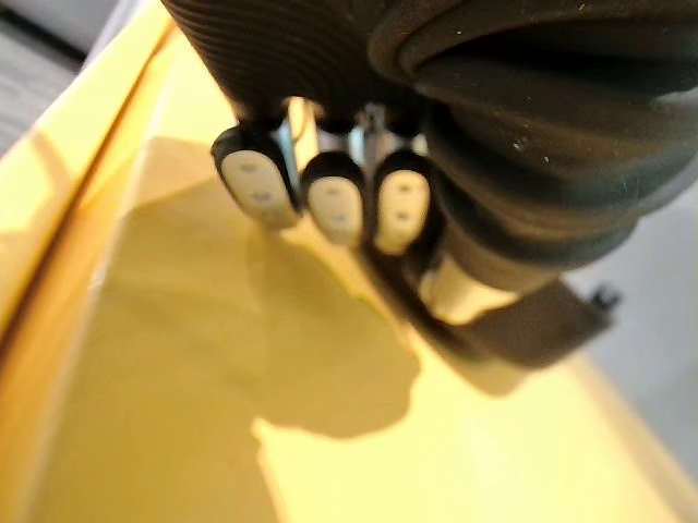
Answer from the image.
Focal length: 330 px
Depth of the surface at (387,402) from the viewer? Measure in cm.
11.2 centimetres
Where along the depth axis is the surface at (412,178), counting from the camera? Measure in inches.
3.3 inches
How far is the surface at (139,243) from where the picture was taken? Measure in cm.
9.2 centimetres
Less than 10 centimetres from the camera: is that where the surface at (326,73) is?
Yes
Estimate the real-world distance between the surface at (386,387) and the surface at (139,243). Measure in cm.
8.8 centimetres
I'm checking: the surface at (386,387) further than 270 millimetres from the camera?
No
